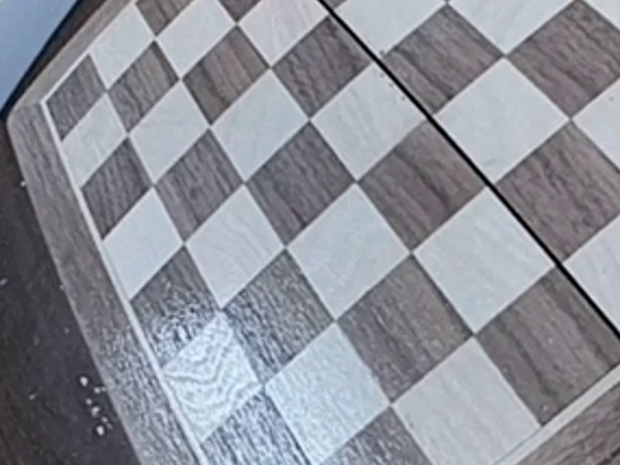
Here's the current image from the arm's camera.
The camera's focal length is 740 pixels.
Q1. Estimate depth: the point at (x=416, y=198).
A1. 20.9 cm.

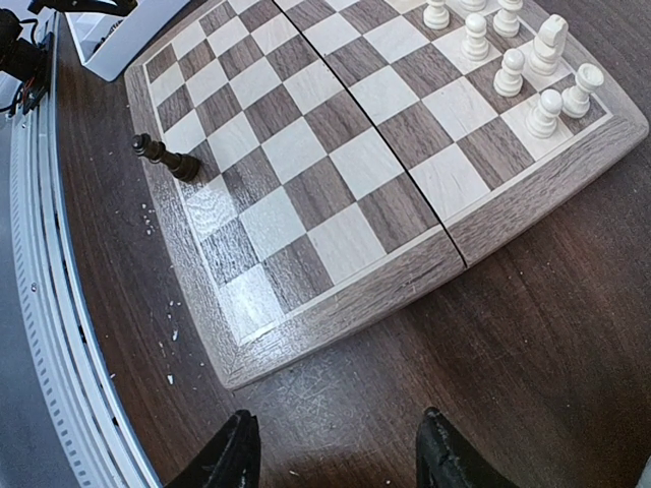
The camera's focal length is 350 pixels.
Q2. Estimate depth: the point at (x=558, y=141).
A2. 14.4 cm.

